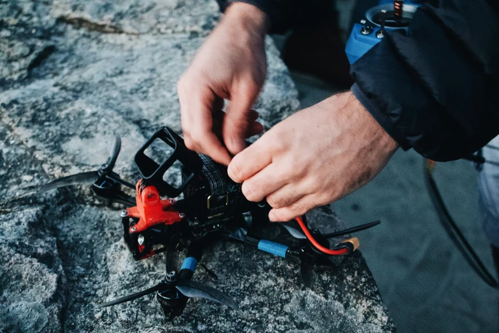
- What's the camera depth reading for the surface at <254, 270>, in inches?
= 26.6
- What's the camera depth reading for the red component on drone at pixel <152, 209>, in inches?
= 24.8
- What's the camera depth reading for the red wire at pixel <318, 245>, in inches?
= 25.4
- What's the camera depth reading for the quadcopter drone at pixel <194, 219>, in inches?
= 26.0
- What's the camera depth reading for the surface at <452, 75>, in inches?
= 20.7
- What's the camera depth reading for the surface at <199, 108>, in inches?
= 23.9
